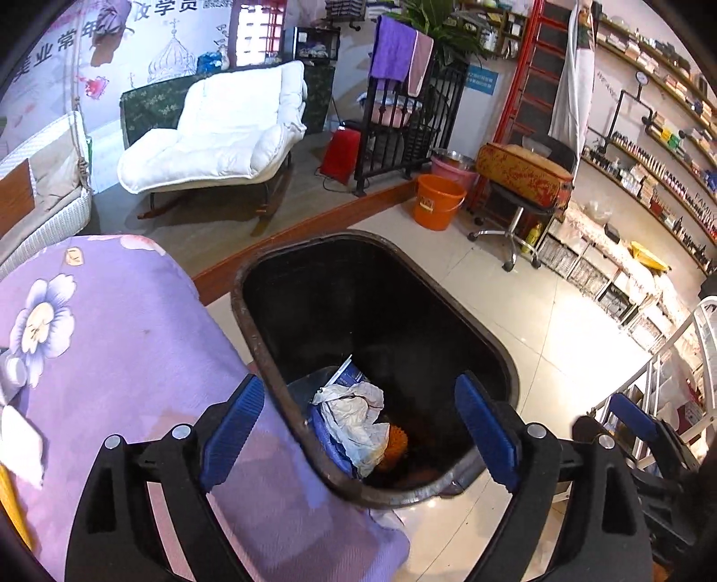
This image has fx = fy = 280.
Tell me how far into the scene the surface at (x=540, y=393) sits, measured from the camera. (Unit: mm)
roughly 888 mm
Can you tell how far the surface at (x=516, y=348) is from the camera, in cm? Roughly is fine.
roughly 103 cm
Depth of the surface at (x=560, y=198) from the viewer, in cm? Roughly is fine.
roughly 105 cm
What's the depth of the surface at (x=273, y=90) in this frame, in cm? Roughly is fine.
roughly 122 cm
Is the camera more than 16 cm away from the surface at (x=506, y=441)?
no
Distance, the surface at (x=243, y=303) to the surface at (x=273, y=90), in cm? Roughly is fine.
roughly 164 cm
